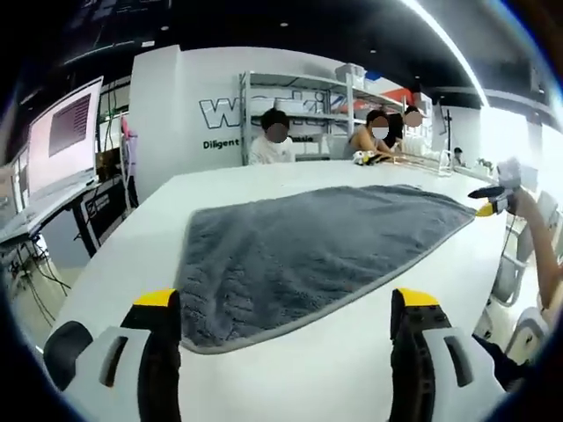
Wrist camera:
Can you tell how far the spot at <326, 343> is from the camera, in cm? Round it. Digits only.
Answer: 12
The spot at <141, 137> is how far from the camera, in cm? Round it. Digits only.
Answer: 183
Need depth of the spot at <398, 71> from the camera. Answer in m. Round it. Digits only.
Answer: 2.73
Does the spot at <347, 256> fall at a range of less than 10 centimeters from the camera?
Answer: No.
